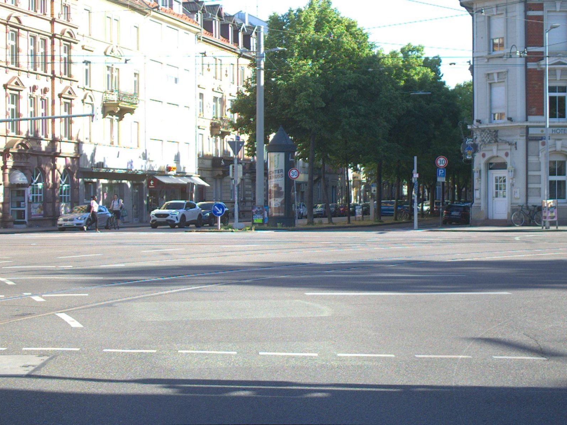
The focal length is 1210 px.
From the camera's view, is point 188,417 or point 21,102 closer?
point 188,417

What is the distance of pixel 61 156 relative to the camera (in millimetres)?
73023

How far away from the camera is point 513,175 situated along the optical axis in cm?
5899

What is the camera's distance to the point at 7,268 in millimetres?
22112

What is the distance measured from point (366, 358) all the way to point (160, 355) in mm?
1826

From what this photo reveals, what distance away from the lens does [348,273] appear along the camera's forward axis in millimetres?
20702

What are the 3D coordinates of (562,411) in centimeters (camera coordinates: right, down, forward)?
(193, 137, 844)

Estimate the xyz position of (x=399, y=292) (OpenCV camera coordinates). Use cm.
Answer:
(166, 114, 1741)

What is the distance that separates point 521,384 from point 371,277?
414 inches

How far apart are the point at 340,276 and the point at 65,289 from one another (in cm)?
482

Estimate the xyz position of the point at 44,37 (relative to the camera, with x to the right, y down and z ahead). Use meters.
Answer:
(-14.11, -10.28, 71.29)

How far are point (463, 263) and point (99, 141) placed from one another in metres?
56.4

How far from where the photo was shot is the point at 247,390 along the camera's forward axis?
8942mm

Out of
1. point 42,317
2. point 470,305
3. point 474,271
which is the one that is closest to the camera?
point 42,317

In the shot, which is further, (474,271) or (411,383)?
(474,271)

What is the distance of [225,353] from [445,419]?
3.14 meters

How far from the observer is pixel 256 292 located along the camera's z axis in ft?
56.1

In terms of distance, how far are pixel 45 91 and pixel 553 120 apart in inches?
1175

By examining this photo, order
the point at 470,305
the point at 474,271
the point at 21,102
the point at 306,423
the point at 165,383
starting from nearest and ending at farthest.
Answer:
the point at 306,423
the point at 165,383
the point at 470,305
the point at 474,271
the point at 21,102

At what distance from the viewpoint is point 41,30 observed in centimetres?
7045

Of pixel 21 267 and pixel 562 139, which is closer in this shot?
pixel 21 267

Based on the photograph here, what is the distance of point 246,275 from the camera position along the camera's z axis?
66.3 ft

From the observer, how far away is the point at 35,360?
33.0 feet
